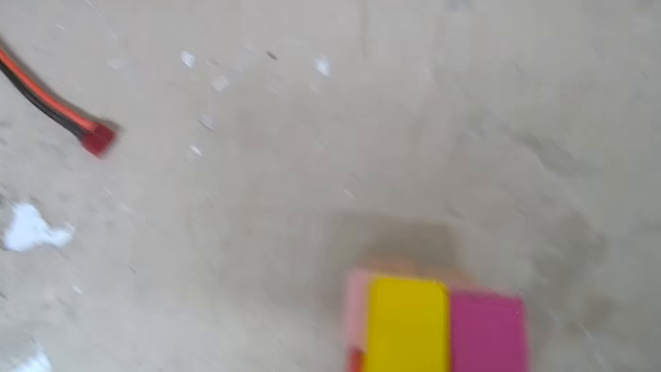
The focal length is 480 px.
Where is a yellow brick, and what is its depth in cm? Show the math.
Location: (408, 305)
Opposite edges: (364, 368), (449, 371)
Span in the image = √((449 − 364)² + (371 − 368)²) = 85 px
True span ≈ 3.1 cm
Distance = focal length × true span / span in the image = 480 × 3.1 / 85 = 17.5 cm
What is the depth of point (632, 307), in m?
0.225
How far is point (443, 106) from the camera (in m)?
0.249
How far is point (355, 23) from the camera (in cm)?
26.0
